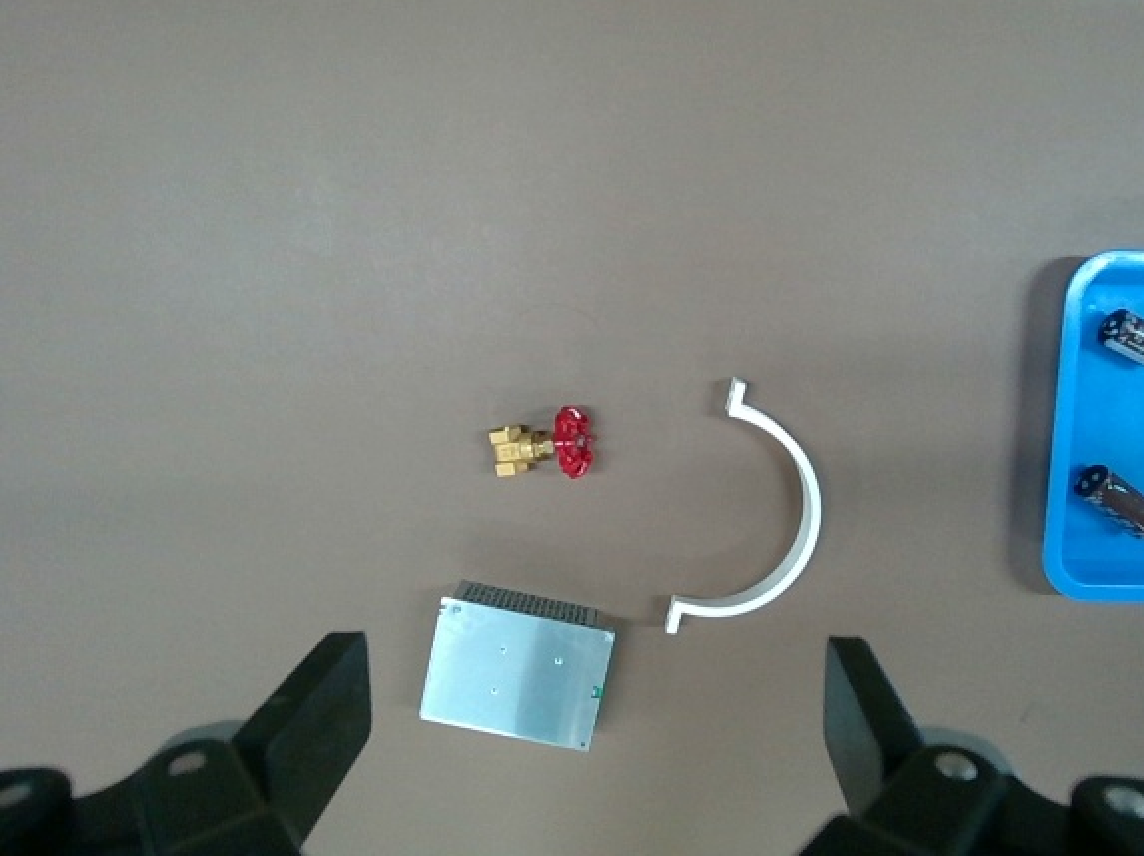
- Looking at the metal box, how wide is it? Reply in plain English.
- The metal box: about 13 centimeters.
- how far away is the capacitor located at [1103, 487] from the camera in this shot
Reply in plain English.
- That's 58 centimeters.
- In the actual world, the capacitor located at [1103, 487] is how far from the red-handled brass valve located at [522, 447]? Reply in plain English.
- roughly 44 centimeters
